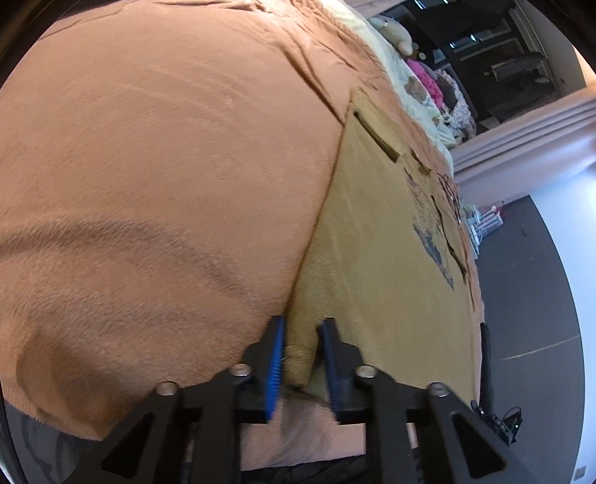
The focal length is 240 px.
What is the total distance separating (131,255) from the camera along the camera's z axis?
73 mm

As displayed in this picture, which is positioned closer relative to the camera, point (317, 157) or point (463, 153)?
point (317, 157)

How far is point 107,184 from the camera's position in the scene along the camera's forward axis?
0.071m

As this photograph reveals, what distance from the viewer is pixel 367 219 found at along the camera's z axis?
207mm

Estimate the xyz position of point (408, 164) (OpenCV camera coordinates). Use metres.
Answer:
(0.235, -0.171, 0.463)

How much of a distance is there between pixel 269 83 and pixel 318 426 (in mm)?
269

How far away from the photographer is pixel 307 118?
0.707 ft

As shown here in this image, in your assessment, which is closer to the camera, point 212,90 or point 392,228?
point 212,90

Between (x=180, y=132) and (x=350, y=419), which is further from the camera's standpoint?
(x=180, y=132)

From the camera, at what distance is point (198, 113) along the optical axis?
11.8 cm

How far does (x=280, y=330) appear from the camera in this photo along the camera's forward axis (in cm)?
10.1

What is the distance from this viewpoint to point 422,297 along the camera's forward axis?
0.234m

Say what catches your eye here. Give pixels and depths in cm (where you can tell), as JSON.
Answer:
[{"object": "orange blanket", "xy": [150, 177], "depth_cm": 8.7}, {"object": "plush toy", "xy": [395, 34]}, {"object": "shirt", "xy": [382, 240], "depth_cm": 21.1}]

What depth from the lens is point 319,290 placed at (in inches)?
5.16

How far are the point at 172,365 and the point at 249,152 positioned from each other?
0.120m

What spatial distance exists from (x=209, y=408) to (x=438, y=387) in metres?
0.072

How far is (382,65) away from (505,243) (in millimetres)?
1680

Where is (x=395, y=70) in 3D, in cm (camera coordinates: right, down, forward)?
(50.8, -91.8, 96.8)
